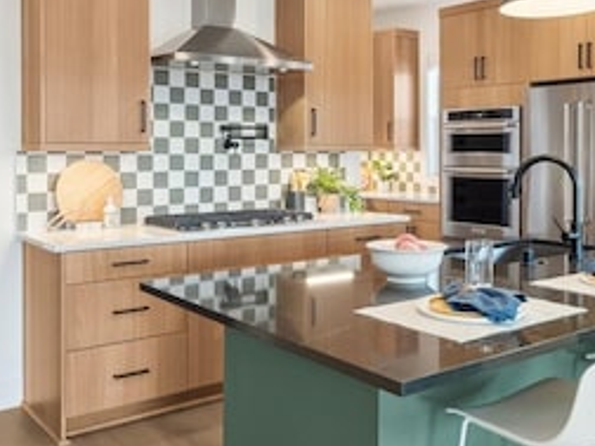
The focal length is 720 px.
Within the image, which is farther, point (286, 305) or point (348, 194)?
point (348, 194)

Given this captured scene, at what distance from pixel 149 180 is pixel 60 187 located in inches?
20.6

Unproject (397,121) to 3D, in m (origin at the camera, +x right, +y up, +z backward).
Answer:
(0.94, 0.96, -6.60)

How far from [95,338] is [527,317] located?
2.20 metres

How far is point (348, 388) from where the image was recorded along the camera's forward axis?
6.02 ft

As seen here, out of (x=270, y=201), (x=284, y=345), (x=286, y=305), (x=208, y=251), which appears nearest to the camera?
(x=284, y=345)

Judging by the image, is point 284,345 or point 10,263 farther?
point 10,263

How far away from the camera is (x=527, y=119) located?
4820mm

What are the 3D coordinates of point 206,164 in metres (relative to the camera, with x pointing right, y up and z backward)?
(-0.55, 0.37, -4.36)

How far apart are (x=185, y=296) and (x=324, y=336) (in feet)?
1.70

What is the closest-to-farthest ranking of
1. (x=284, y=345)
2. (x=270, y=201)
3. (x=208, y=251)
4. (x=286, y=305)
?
1. (x=284, y=345)
2. (x=286, y=305)
3. (x=208, y=251)
4. (x=270, y=201)

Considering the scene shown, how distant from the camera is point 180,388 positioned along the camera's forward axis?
3.68m

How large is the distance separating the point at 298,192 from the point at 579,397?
3.20m

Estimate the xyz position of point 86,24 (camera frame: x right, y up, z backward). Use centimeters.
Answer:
(-105, 100, -353)

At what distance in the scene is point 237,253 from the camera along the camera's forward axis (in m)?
3.78

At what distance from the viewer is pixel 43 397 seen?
3.54 m

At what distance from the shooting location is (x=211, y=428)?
3469 millimetres

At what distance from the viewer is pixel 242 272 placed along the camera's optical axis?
2433 mm

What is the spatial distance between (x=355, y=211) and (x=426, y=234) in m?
1.17

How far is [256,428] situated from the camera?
2.23m

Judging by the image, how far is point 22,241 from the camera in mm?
3704

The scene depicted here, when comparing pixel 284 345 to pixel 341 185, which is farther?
pixel 341 185

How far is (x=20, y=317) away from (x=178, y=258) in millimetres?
914
